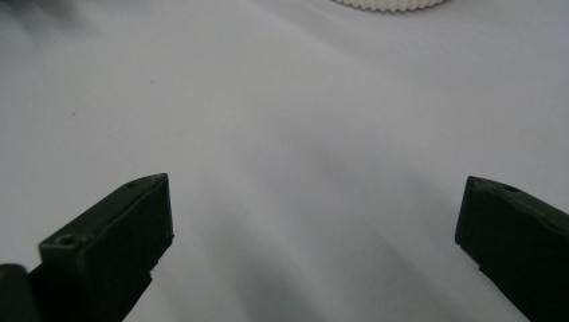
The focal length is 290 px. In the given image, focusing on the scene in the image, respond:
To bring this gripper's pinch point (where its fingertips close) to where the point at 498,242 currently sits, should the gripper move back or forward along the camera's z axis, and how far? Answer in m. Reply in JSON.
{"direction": "back", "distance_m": 0.039}

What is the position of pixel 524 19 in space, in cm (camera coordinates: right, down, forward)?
(16.2, -9.5, 19.6)

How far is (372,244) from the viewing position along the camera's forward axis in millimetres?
119

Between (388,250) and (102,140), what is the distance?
0.166 metres

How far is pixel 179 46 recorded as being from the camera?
220mm

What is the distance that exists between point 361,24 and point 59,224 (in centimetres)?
22.1

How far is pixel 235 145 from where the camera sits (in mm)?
158

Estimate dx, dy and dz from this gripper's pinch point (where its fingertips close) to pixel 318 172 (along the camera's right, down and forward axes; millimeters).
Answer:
(8, -1, 30)

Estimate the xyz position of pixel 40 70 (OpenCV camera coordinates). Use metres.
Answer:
(-0.186, -0.069, 0.222)

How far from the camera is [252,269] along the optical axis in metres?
0.119

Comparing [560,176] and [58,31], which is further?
[58,31]

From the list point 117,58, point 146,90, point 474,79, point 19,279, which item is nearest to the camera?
point 19,279

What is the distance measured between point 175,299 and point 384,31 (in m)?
0.205

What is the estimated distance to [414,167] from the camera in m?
0.139

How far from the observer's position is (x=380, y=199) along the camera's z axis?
13.1 centimetres

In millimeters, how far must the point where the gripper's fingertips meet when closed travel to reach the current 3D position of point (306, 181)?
28

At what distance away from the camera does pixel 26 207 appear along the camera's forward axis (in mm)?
149

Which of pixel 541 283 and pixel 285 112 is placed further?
pixel 285 112

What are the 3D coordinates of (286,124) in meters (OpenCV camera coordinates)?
(0.001, -0.020, 0.163)

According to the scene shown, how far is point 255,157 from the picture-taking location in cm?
15.2

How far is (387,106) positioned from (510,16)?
0.410 ft

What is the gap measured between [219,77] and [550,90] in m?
0.192

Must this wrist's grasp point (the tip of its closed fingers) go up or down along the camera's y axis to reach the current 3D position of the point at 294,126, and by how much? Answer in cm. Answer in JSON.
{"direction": "up", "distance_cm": 2.5}

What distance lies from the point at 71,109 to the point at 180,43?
8.8cm

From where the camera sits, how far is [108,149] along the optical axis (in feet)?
0.544

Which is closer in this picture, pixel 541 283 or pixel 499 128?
pixel 541 283

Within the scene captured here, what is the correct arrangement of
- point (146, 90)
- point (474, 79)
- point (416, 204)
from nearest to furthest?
point (416, 204) < point (474, 79) < point (146, 90)
